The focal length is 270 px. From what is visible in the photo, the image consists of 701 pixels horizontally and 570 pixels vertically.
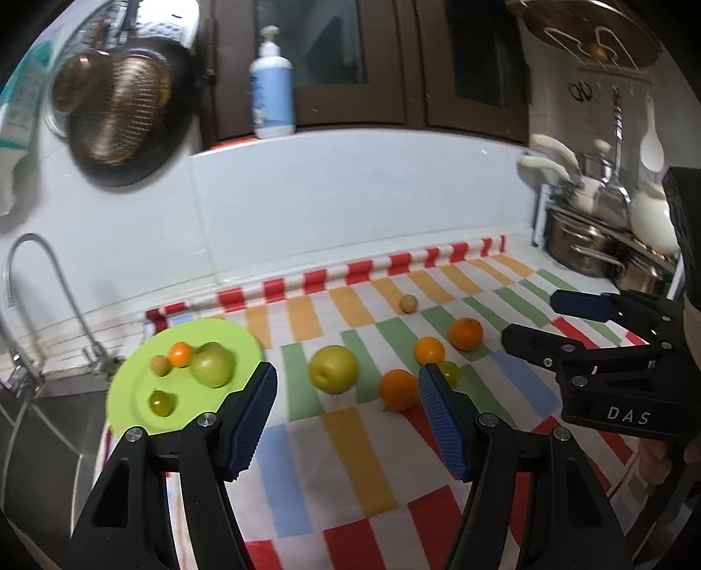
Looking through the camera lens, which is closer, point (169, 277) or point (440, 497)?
point (440, 497)

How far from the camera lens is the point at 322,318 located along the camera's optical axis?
15.03 inches

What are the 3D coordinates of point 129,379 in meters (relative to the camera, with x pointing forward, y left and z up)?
(0.259, 0.292, -0.108)

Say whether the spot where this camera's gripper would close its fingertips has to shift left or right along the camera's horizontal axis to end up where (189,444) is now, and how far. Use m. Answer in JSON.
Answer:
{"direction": "left", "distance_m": 0.045}

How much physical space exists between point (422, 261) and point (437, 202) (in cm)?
11.6

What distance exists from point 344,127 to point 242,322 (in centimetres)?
36.3

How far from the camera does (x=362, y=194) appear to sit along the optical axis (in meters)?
0.409

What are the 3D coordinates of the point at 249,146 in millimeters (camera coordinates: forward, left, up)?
(317, 139, 212)

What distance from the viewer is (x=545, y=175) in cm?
51.3

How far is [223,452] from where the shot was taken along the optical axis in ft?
0.206

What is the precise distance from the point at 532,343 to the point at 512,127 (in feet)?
2.199

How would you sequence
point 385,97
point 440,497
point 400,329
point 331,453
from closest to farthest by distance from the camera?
point 440,497
point 331,453
point 400,329
point 385,97

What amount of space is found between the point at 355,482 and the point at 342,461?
0.076 feet

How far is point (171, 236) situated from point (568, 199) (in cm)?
82.8

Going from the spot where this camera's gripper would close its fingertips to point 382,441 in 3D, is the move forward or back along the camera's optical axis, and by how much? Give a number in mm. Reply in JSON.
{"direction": "forward", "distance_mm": 86}

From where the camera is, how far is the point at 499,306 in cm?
37.5

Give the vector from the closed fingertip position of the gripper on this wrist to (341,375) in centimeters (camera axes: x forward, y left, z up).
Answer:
(11.7, 0.6, -3.8)

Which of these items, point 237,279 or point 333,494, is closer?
point 333,494

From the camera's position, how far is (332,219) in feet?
1.361

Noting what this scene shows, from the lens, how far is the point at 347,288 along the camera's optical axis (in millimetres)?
447

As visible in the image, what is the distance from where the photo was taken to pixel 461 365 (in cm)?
28.5

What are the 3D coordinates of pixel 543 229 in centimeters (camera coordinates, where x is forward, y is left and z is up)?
(54.1, -49.9, 17.4)

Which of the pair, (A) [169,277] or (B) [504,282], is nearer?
(A) [169,277]

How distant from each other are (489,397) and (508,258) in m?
0.389

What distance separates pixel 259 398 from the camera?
0.093 meters

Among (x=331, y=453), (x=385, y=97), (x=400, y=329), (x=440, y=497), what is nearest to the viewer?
(x=440, y=497)

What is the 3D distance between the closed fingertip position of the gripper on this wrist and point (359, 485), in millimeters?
128
